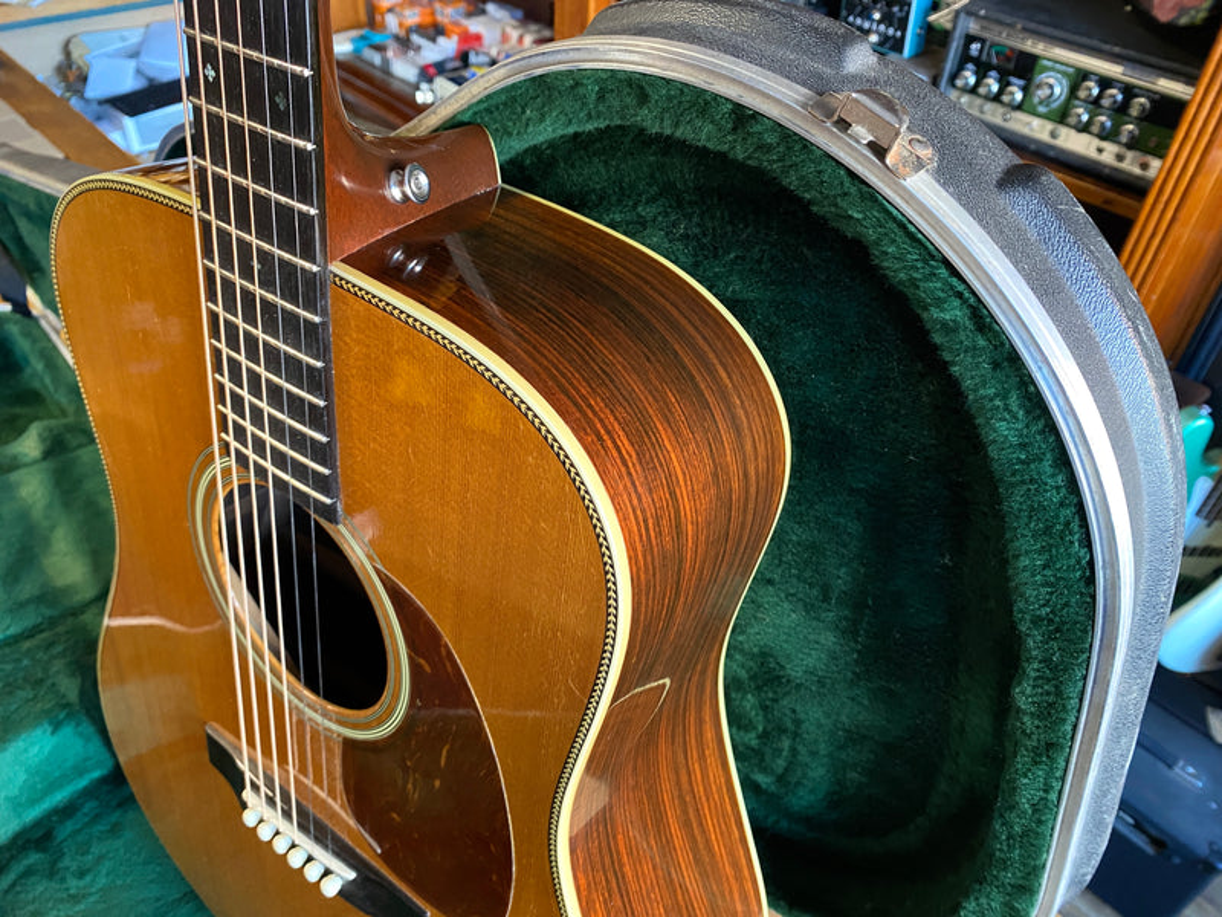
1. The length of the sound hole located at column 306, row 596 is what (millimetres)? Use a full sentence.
The longest measurement of the sound hole located at column 306, row 596 is around 114 mm.
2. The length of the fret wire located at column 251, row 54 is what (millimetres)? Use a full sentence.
The longest measurement of the fret wire located at column 251, row 54 is around 46 mm.
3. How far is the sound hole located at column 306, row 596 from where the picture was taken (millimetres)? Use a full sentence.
Looking through the camera, the sound hole located at column 306, row 596 is about 627 mm away.
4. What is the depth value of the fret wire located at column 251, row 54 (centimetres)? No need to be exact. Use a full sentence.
In camera coordinates, the fret wire located at column 251, row 54 has a depth of 49 cm.
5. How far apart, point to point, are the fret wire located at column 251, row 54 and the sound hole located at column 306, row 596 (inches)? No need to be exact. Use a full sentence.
A straight line from the fret wire located at column 251, row 54 to the sound hole located at column 306, row 596 would be 10 in long.
